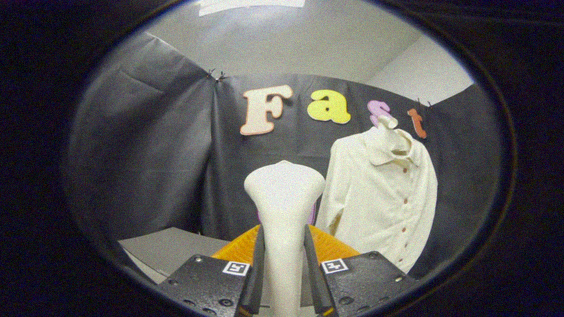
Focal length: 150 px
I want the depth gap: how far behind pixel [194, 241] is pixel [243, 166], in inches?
About 13.2 inches
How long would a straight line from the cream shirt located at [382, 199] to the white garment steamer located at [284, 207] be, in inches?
About 11.0 inches
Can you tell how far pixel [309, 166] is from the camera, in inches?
About 25.2 inches
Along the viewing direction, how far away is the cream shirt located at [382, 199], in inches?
About 10.8 inches
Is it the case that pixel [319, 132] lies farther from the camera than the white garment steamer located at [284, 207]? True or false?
True
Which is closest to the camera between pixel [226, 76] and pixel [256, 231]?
Pixel [256, 231]
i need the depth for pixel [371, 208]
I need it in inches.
About 10.5 inches
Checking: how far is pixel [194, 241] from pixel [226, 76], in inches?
About 40.0 inches
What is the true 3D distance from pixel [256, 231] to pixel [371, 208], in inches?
About 10.9 inches
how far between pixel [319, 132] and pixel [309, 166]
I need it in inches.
About 7.6 inches
